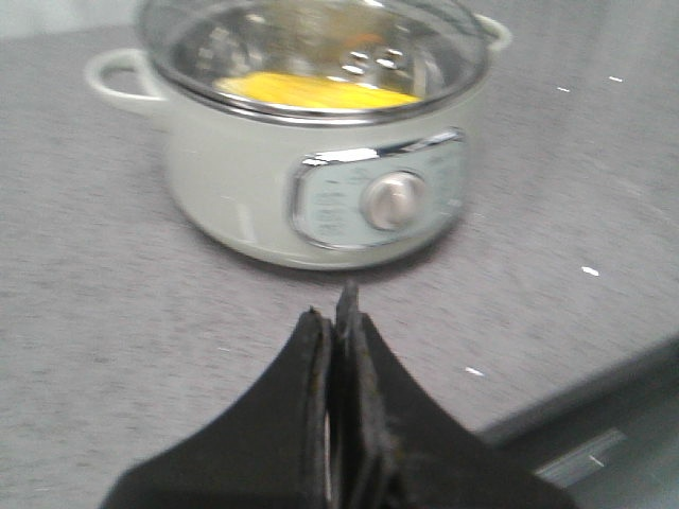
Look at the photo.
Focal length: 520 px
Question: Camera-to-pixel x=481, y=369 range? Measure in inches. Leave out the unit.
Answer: 13

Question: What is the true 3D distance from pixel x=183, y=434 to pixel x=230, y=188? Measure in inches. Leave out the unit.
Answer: 6

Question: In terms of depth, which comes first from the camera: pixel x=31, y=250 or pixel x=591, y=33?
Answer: pixel x=31, y=250

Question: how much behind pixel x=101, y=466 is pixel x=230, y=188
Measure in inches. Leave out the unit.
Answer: 2

